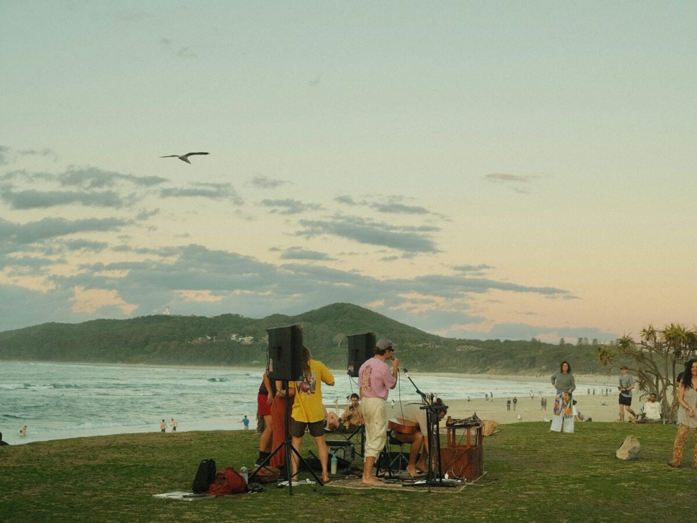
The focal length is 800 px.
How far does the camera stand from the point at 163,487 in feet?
28.8

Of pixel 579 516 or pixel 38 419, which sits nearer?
pixel 579 516

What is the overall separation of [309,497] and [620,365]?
68.1ft

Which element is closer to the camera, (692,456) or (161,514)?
(161,514)

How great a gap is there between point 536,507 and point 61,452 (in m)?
7.62

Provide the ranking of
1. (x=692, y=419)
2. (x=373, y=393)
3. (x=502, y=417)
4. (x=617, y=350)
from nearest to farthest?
(x=373, y=393) → (x=692, y=419) → (x=617, y=350) → (x=502, y=417)

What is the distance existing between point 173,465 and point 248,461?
1.01 m

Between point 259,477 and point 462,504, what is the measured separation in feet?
8.04

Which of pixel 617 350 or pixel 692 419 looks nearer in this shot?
pixel 692 419

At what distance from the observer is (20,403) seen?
2137 inches

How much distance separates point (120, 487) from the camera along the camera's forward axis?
8656mm

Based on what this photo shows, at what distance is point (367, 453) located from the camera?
866 cm

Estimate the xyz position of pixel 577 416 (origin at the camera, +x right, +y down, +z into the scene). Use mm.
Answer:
(7723, 5217, 26812)

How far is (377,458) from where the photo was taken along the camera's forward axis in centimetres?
918

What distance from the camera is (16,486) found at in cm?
875

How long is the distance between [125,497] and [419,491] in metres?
3.04

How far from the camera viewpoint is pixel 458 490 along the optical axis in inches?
334

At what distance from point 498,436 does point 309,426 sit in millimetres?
6752

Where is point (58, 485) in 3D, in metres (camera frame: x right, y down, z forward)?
(-3.20, 2.48, 8.80)

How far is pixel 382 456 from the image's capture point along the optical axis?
10023mm

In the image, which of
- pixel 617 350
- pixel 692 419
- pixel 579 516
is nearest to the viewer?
pixel 579 516

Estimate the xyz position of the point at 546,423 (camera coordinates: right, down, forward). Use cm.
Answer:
(464, 379, 1862)

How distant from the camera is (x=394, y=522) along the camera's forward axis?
6.80m
